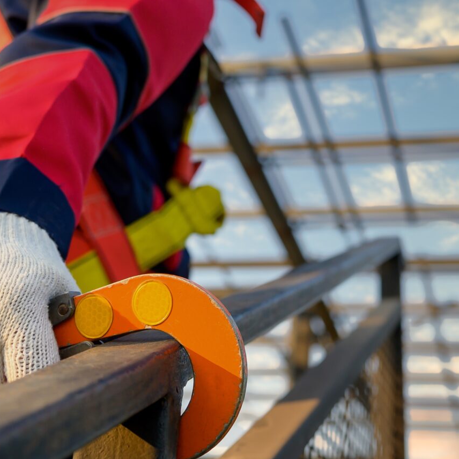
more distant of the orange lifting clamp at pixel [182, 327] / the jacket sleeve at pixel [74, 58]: jacket sleeve
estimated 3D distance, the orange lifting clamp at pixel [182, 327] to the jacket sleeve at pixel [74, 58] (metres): 0.351
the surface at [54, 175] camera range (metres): 0.827
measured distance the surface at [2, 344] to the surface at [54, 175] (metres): 0.179
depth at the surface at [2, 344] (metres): 0.699
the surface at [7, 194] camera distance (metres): 0.786
